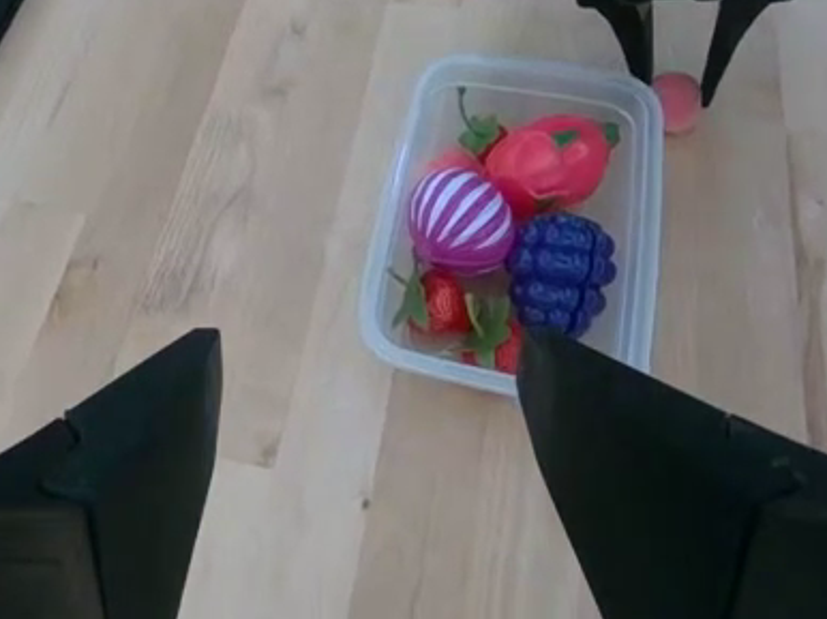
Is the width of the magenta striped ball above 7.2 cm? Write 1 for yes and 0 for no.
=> 0
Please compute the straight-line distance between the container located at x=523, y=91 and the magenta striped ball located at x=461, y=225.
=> 9.4 cm
